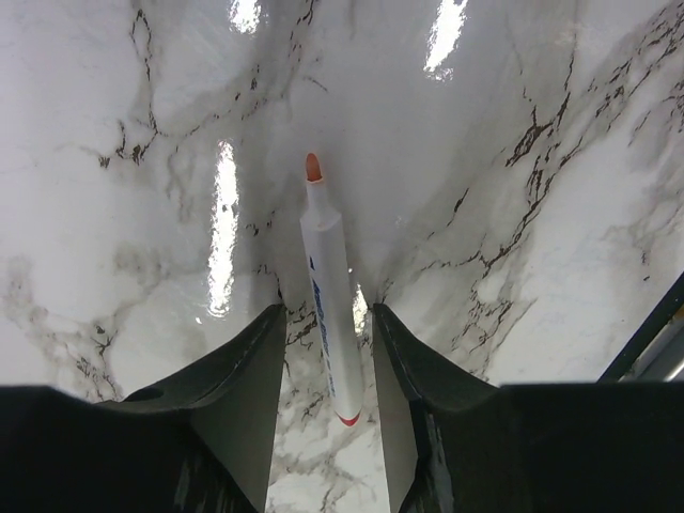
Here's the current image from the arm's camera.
please estimate depth for the point at (52, 273)
Use a full sentence.
=> By my estimate, the point at (52, 273) is 0.138 meters from the camera.
Figure out whether the point at (135, 483) or the point at (621, 77) is nearer the camera. Use a full sentence.
=> Of the point at (621, 77) and the point at (135, 483), nearest the camera position is the point at (135, 483).
Where along the depth axis is the point at (325, 277), counting from the camera? Use a full sentence.
=> Relative to the camera, the point at (325, 277) sits at a depth of 0.135 meters.
